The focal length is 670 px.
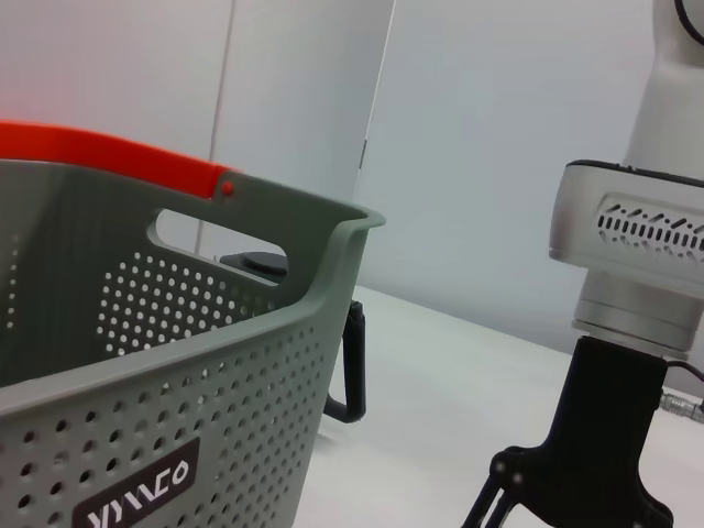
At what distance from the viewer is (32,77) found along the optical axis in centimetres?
43.8

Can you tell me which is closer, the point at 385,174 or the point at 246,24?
the point at 246,24

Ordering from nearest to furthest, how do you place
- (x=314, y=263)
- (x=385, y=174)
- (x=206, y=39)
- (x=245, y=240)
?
(x=314, y=263), (x=206, y=39), (x=245, y=240), (x=385, y=174)

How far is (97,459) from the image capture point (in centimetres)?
21.0

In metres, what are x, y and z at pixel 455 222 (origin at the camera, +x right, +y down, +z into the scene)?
(0.155, -0.065, 0.937)

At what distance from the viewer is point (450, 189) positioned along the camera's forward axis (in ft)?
3.056

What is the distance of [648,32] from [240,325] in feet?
2.485

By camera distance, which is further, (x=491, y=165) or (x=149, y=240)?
(x=491, y=165)

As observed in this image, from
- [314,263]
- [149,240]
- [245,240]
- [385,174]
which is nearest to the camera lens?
[314,263]

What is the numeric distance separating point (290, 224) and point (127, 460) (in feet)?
0.678

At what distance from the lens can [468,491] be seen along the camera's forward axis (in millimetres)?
486

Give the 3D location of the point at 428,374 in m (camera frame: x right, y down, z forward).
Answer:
(0.086, 0.109, 0.693)

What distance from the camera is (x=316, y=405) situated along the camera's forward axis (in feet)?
1.178

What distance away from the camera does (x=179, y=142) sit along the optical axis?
583 mm

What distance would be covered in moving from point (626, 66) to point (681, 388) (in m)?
0.417

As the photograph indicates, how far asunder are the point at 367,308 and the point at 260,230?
1.578 ft

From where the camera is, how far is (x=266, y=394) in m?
0.296

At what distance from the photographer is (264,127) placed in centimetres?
69.9

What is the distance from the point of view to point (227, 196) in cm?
42.8

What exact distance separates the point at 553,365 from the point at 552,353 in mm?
53

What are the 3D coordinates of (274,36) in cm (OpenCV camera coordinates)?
(-7.0, -23.1, 66.9)

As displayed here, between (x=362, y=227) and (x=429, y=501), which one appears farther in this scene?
(x=429, y=501)

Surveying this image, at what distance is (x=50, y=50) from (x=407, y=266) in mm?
619
